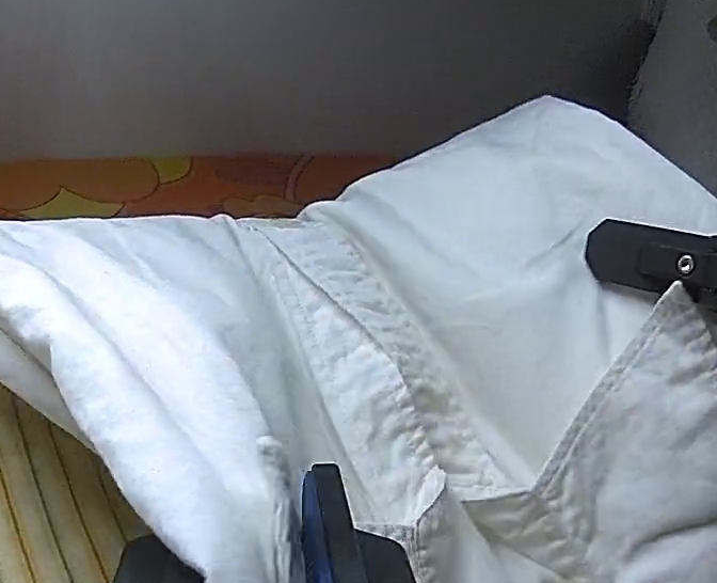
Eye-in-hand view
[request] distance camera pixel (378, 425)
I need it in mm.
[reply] 159 millimetres
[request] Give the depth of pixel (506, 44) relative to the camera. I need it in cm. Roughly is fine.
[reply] 44 centimetres
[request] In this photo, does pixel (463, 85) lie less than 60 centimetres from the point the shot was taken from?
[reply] yes
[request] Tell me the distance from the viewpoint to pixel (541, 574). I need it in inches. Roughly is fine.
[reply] 6 inches
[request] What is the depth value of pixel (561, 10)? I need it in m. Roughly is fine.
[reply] 0.44 metres
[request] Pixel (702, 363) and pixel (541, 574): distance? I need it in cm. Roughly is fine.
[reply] 7 centimetres
